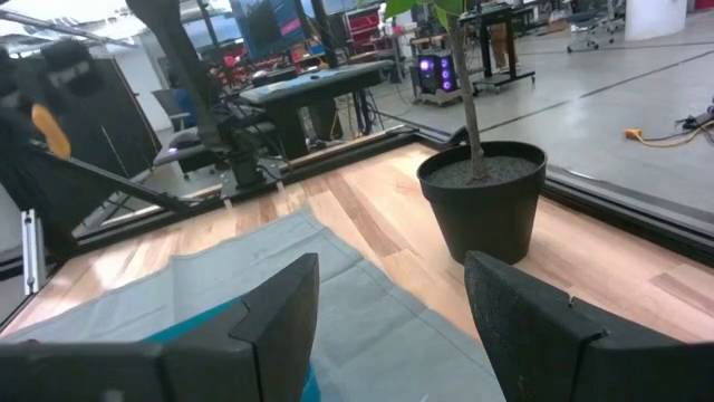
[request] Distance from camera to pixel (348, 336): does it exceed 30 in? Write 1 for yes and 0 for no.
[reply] 0
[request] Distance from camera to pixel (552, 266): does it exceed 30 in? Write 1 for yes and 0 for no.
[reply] 0
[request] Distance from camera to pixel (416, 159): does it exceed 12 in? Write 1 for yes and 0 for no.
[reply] 1
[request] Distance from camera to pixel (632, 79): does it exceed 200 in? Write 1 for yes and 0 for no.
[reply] 0
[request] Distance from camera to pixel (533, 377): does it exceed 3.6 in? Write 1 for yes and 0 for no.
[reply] 0
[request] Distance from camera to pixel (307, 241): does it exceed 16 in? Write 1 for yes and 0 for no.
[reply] 1
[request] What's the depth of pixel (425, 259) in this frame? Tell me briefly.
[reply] The depth of pixel (425, 259) is 15.9 in.
